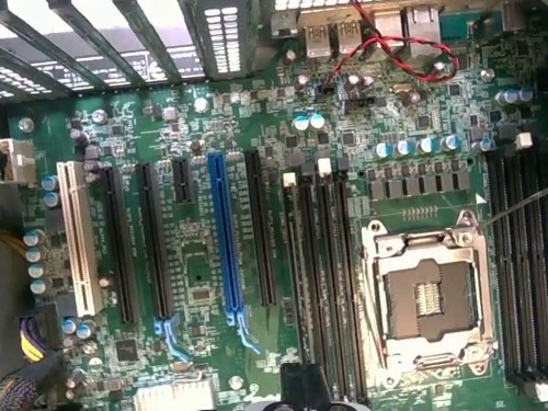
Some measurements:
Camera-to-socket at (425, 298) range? 26.1 centimetres
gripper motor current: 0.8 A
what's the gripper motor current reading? it's reading 0.8 A.
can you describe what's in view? it's a top-down look at a green computer motherboard with several long slots, mostly black plus one blue and one off-white. a metal processor socket sits on the right between banks of black memory slots. there's a thin red and black wire near the top and some bundled cables at the lower left.
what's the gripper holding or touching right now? nothing that i can clearly see
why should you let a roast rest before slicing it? resting helps the meat hold onto its juices so less runs out when you cut it.
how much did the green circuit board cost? i can't tell what it cost from a photo.
